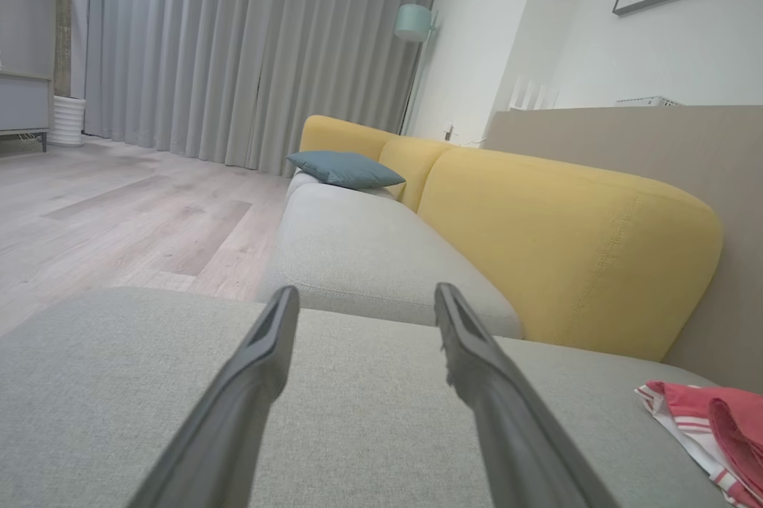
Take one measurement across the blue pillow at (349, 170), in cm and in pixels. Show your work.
Actual size ≈ 63.1 cm
Endpoints: (289, 160), (404, 179)
Apparent size = √((404 - 289)² + (179 - 160)²) = 117 px
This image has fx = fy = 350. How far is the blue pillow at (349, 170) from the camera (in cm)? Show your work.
Distance = focal length × actual size / apparent size = 350 × 63.1 / 117 = 188.8 cm
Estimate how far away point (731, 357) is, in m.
0.668
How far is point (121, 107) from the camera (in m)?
3.256
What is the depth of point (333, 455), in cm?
27.3
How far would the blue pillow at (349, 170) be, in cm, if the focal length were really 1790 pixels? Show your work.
Distance = focal length × actual size / apparent size = 1790 × 63.1 / 117 = 965.4 cm
